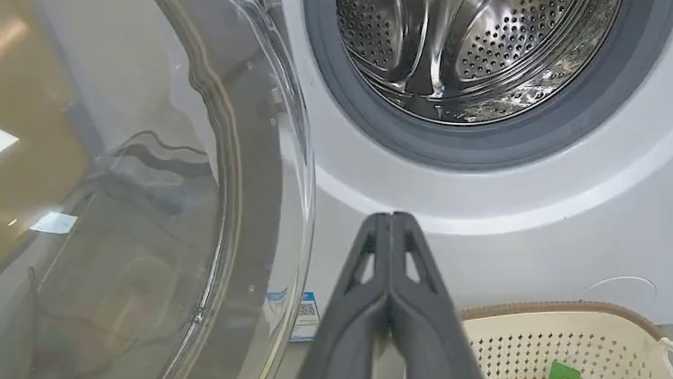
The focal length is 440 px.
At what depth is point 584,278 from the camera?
0.531m

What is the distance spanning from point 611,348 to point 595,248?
12.7cm

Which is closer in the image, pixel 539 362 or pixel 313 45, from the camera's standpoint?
pixel 313 45

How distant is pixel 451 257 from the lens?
1.743ft

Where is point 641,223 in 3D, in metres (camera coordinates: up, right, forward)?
(-0.040, 0.356, 0.470)

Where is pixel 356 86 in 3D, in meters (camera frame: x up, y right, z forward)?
(0.101, 0.020, 0.442)

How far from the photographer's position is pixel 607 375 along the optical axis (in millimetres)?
503

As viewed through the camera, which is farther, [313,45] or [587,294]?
[587,294]

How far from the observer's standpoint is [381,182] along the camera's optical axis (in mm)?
502

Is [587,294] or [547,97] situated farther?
[587,294]

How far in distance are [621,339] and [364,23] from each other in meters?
0.620

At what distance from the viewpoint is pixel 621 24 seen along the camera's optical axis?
394mm

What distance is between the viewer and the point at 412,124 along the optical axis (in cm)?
47.8

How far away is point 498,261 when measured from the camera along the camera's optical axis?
0.530m

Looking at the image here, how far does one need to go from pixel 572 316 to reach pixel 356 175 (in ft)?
1.034

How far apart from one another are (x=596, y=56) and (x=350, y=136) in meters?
0.270

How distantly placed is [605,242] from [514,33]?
1.324 ft

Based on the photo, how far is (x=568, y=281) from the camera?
0.536 m

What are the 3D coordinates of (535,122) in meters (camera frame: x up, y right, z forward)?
(0.073, 0.214, 0.456)

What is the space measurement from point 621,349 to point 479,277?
190 mm

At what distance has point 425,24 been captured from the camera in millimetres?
752
